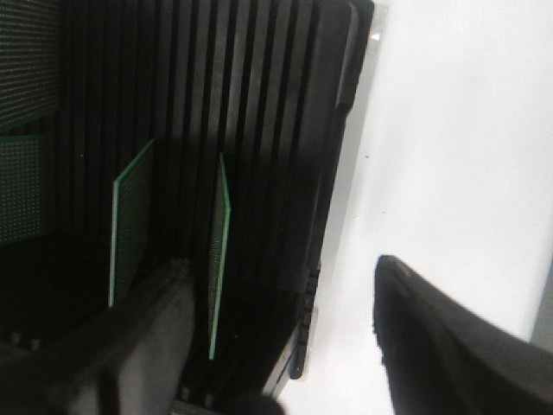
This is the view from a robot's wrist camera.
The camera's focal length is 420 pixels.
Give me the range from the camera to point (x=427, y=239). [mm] 224 mm, roughly.
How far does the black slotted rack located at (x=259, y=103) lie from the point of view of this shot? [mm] 204 mm.
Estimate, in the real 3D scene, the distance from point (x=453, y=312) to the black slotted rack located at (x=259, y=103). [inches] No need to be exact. That's roughly 6 in.
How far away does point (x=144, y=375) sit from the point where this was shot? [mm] Roughly 84 mm from the viewpoint.
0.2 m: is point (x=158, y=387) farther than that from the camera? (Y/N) N
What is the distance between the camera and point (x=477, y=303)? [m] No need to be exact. Looks like 0.22 m.
